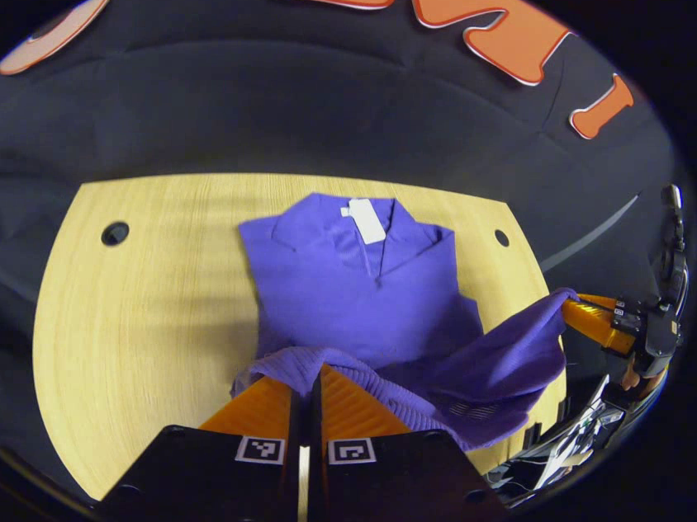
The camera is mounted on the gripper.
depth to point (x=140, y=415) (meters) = 0.204
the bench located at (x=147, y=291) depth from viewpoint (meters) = 0.295
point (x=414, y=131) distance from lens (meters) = 0.379
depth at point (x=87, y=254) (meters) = 0.275
